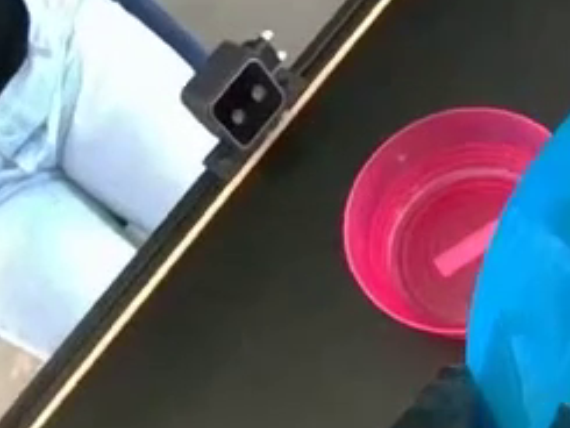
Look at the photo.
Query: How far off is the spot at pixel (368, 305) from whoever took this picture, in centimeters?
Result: It's roughly 40.7 cm from the lens.
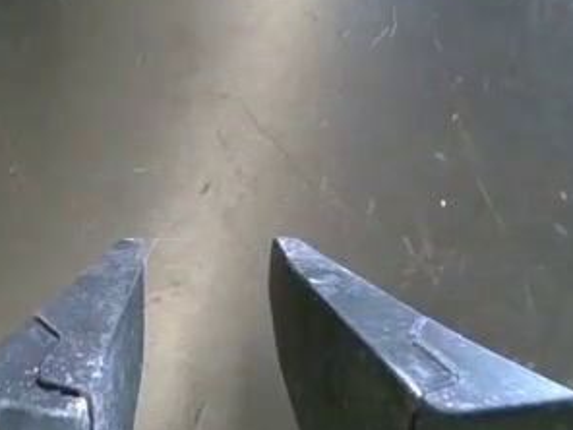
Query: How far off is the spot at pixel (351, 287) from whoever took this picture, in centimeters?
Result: It's roughly 9.0 cm from the lens.
